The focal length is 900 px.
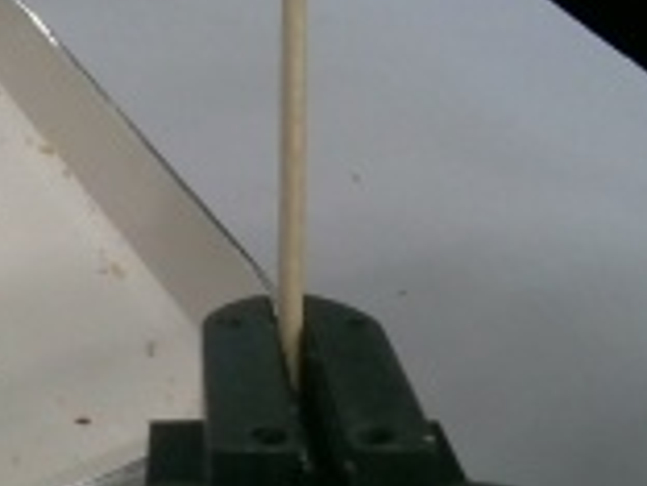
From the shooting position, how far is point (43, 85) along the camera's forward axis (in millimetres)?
212

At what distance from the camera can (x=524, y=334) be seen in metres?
0.24

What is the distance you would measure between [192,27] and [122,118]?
10.3cm

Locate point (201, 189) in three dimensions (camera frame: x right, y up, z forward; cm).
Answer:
(-3.1, 1.3, 22.8)

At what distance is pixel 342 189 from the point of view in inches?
10.13

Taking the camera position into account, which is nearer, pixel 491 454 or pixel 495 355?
pixel 491 454

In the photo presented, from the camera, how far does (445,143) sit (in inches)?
12.10

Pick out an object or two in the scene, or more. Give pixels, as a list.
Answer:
- thin wooden skewer [296,76]

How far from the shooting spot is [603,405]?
9.20 inches

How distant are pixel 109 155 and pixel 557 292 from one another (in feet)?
0.45

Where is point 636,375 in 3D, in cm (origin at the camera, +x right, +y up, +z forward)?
(8.2, -3.6, 25.0)

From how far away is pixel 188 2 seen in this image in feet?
1.00

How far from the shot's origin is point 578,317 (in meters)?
0.26

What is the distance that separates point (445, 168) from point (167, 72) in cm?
9.2

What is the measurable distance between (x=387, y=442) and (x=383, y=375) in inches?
0.40

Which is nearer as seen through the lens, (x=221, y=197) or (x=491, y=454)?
(x=491, y=454)

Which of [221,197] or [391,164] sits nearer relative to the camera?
[221,197]

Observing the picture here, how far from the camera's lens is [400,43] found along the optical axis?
0.36 metres
